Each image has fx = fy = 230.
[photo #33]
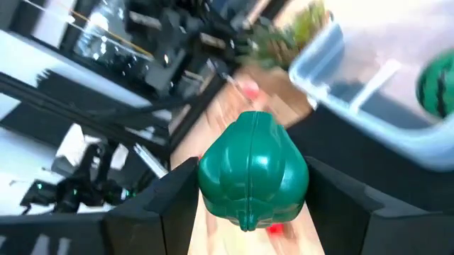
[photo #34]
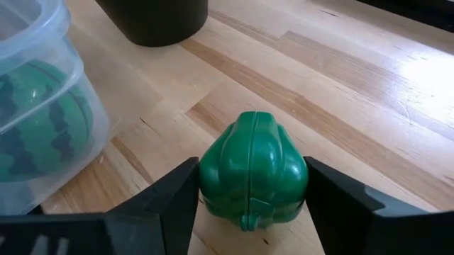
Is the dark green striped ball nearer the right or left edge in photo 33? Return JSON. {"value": "right"}
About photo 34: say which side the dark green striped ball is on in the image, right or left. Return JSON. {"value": "left"}
